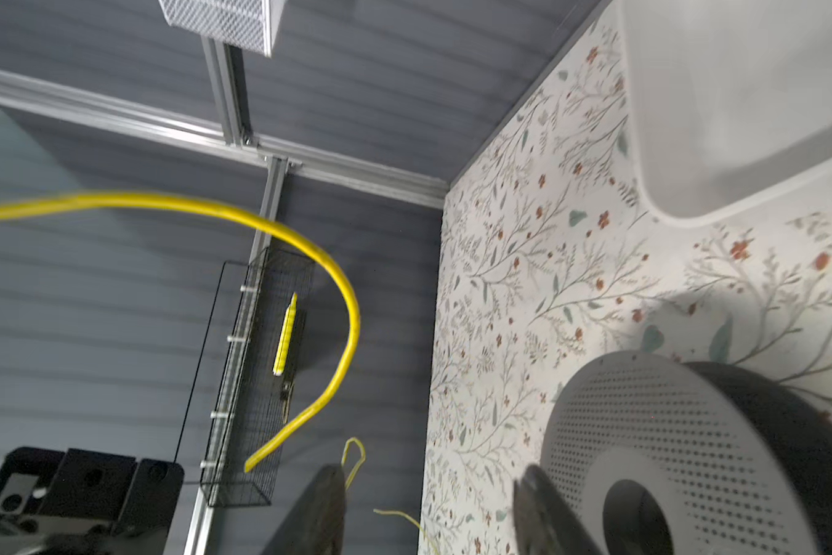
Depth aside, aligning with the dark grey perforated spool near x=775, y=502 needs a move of 0.147 meters to the right and 0.080 meters down.
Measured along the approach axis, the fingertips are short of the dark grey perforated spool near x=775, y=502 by 0.048 meters.
